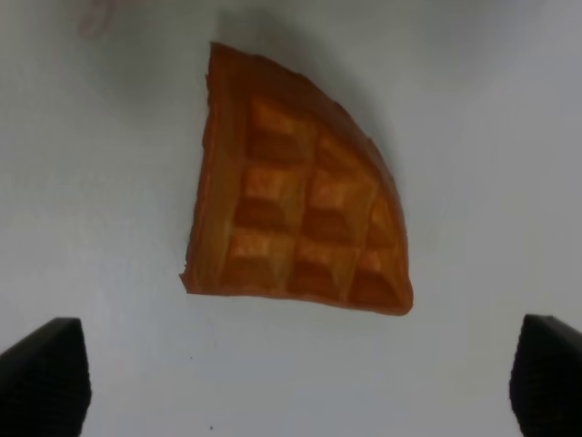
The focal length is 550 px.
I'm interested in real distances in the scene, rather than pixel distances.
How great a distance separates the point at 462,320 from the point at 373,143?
9.8cm

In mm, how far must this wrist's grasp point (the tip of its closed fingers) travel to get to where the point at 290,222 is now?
68

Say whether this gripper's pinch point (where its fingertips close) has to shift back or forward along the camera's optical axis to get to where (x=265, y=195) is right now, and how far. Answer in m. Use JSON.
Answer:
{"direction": "forward", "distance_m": 0.056}

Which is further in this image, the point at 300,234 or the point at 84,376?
the point at 300,234

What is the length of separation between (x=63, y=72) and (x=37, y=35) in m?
0.013

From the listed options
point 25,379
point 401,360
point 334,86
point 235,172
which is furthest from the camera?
point 401,360

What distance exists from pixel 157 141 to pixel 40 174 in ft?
0.131

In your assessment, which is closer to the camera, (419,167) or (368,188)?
(368,188)

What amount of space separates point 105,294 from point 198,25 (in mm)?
102

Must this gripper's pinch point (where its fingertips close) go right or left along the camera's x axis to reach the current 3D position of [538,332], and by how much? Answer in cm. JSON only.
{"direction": "right", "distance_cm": 4.4}

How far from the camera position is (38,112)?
0.179 meters

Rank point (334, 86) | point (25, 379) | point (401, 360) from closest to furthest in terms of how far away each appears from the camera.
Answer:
point (25, 379) < point (334, 86) < point (401, 360)

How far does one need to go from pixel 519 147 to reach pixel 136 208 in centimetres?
15.6

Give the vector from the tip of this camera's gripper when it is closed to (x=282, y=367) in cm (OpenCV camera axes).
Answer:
(-0.7, 3.1, 11.4)

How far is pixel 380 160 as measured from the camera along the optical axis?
0.202 m

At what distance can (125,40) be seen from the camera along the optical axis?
18.0 centimetres

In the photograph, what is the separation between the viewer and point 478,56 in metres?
0.212

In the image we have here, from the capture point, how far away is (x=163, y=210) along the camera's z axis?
200 mm

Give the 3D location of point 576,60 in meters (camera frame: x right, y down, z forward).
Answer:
(0.116, -0.065, 0.223)

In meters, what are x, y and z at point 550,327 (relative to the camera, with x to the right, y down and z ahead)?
(0.052, 0.021, 0.111)

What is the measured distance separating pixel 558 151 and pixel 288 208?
0.426ft

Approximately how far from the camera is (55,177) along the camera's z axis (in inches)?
7.34

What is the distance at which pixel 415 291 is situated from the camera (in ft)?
0.785

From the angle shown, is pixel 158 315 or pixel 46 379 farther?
pixel 158 315

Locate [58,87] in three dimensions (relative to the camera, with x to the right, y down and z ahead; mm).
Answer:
(-74, -43, 178)

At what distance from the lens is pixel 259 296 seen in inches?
7.49

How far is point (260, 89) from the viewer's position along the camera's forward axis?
0.169 meters
